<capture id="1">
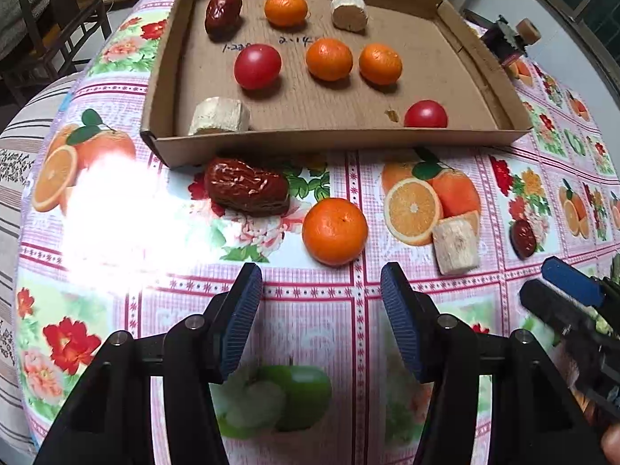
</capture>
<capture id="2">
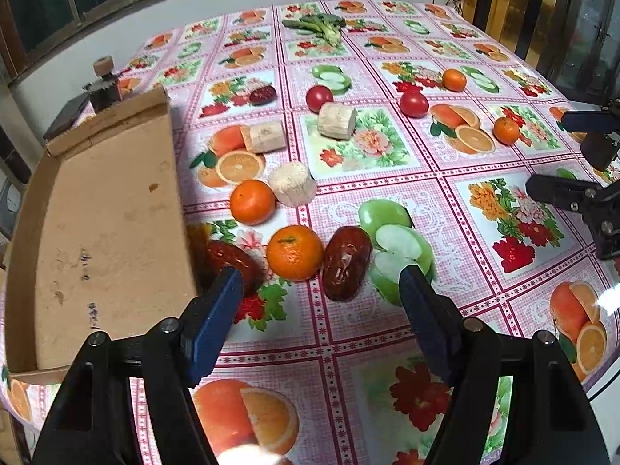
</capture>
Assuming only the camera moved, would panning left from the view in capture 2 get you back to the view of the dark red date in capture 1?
no

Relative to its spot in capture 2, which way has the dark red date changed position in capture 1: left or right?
left

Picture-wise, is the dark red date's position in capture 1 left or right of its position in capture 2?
left

